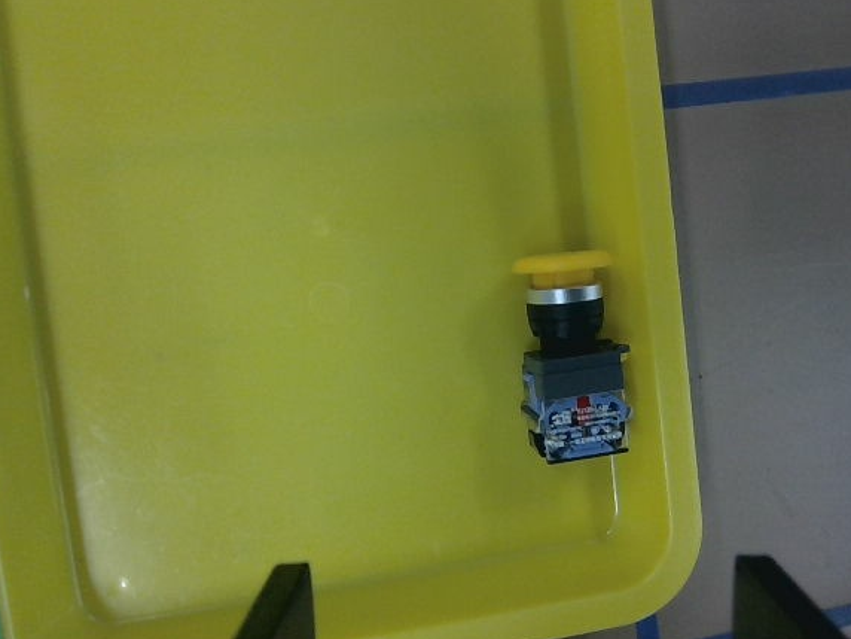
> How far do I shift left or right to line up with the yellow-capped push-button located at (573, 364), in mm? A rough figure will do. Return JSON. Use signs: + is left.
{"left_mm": -27}
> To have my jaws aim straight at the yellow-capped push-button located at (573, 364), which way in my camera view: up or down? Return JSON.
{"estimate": "up"}
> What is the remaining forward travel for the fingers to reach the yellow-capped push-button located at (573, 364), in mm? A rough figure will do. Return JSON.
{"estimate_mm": 99}
